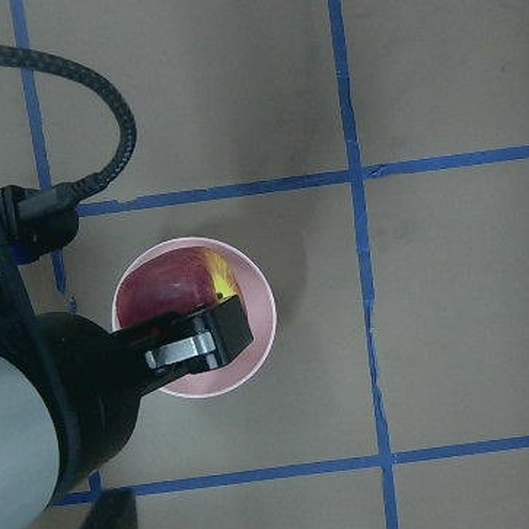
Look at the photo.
- What is the full left/right, up/down, forward/back move of the jaws toward the apple near [187, 279]?
- 85 millimetres to the left, 11 millimetres up, 313 millimetres forward.
